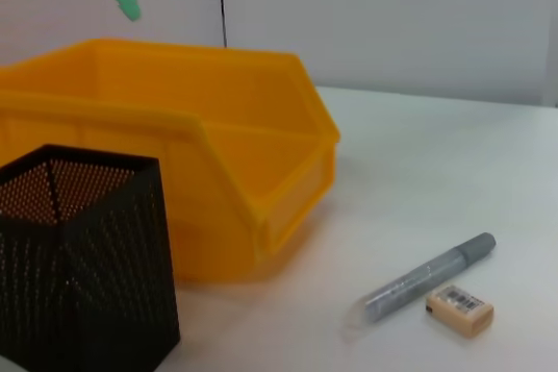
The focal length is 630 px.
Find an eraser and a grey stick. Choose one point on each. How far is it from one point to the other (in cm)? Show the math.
Eraser: pixel (460, 308), depth ≈ 36.4 cm
Grey stick: pixel (428, 272), depth ≈ 39.9 cm
Gap in the image plane ≈ 1.8 cm
Depth gap = 39.9 − 36.4 = 3.5 cm
Total distance = √(gap in the image plane² + depth gap²) = √(1.8² + 3.5²) = 3.9 cm
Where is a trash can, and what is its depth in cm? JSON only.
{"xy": [186, 174], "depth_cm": 37.3}
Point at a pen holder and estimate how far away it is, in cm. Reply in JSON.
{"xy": [77, 268], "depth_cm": 27.3}
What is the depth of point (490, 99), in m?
0.761
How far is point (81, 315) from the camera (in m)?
0.279
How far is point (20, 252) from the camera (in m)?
0.274
